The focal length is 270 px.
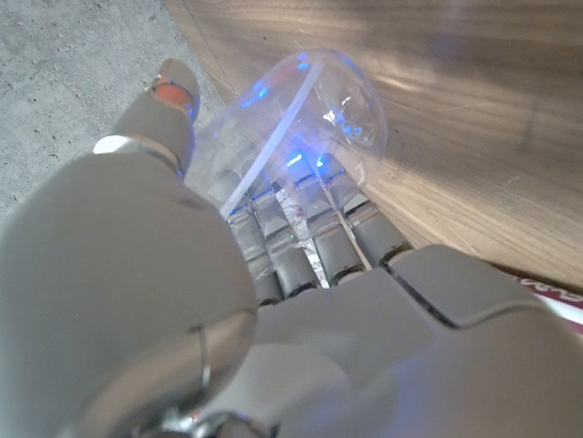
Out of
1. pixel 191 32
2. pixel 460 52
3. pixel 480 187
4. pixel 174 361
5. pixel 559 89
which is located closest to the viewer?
pixel 174 361

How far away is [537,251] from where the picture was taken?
0.139 m

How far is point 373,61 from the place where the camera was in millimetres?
159

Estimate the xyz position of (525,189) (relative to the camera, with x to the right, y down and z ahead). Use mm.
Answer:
(109, -13, 124)

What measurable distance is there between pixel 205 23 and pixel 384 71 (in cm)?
38.2

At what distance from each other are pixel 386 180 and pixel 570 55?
15.4cm

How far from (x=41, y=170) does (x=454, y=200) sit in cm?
85.7

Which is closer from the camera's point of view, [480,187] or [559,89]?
[559,89]

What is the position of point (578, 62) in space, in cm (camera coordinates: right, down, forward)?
(8.8, -4.4, 8.2)

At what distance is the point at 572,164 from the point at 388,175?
131mm

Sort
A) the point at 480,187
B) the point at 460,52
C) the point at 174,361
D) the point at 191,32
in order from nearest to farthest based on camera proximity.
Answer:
1. the point at 174,361
2. the point at 460,52
3. the point at 480,187
4. the point at 191,32

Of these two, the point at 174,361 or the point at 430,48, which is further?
the point at 430,48

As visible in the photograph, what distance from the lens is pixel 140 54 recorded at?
64.6 centimetres

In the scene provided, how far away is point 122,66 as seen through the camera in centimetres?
63.9

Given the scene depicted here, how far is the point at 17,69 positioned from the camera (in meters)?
0.566

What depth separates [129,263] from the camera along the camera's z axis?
0.051 metres

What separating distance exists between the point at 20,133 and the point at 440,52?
828mm

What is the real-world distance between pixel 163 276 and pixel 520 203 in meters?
0.158

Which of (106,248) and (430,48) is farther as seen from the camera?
(430,48)

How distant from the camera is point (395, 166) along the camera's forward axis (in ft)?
0.684

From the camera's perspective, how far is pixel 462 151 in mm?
142

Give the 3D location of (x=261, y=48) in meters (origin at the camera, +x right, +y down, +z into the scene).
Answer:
(-0.031, -0.167, 0.294)

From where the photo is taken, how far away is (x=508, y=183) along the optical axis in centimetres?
13.0
